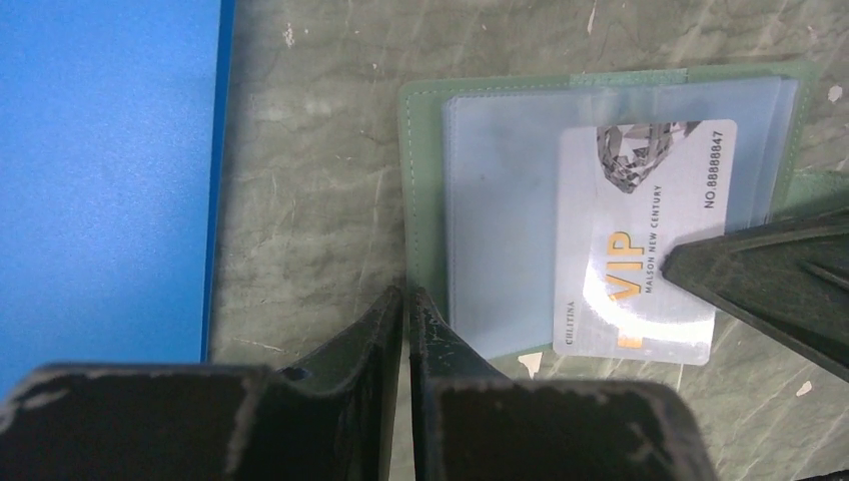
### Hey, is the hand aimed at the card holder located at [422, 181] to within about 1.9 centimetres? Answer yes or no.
no

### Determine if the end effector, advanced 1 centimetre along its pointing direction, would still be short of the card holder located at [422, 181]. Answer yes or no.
yes

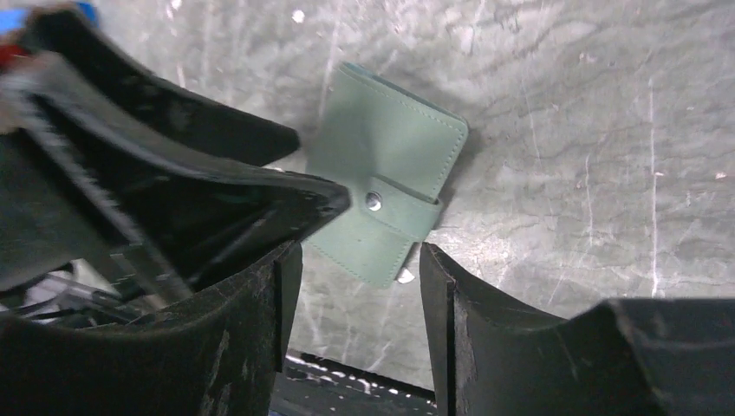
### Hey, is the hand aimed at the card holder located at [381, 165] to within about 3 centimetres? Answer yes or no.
yes

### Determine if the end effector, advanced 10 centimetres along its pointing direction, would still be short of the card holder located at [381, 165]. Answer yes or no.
no

